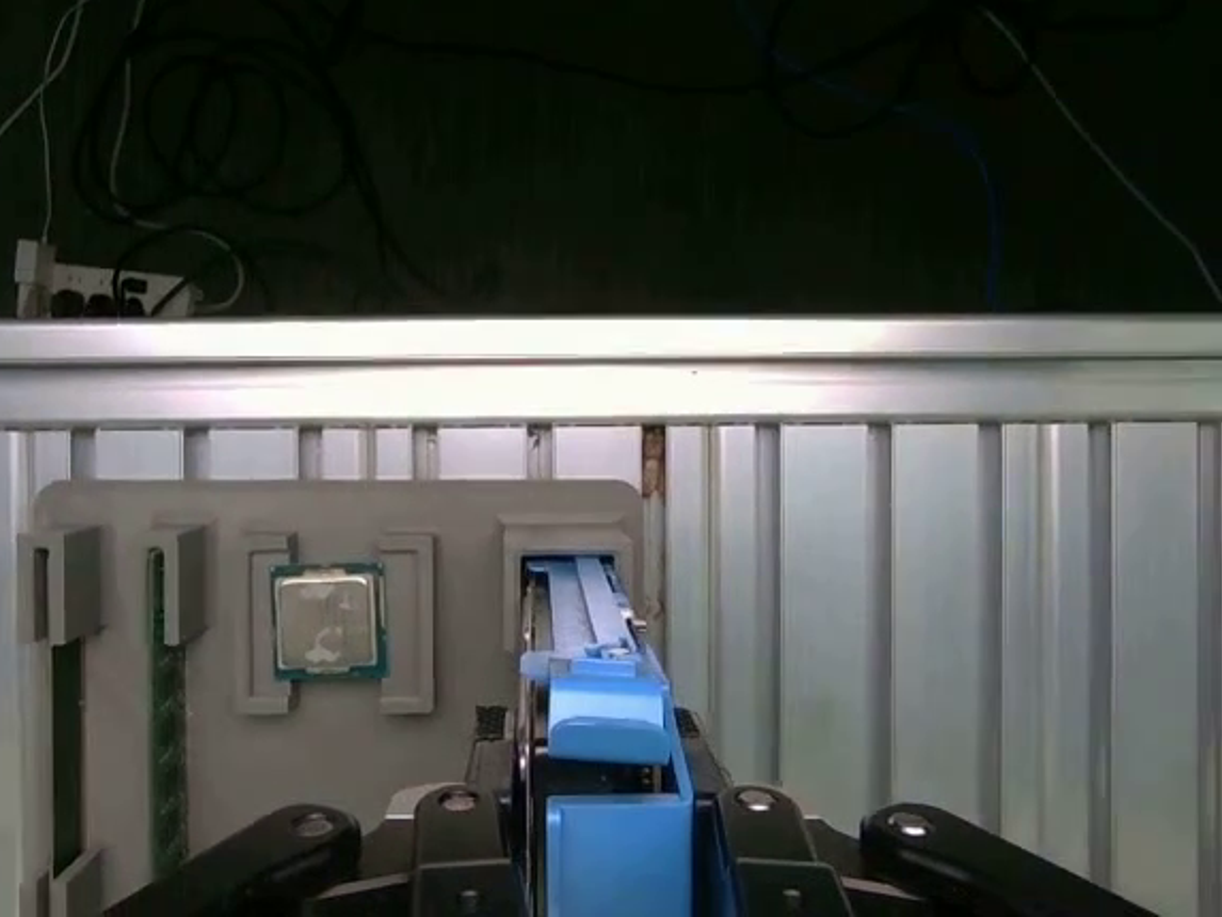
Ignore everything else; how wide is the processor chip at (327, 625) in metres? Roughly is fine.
roughly 0.04m
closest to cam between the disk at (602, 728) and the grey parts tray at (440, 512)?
the disk
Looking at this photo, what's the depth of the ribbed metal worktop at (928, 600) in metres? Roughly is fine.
roughly 0.30m
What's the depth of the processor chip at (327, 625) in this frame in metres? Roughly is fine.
roughly 0.27m
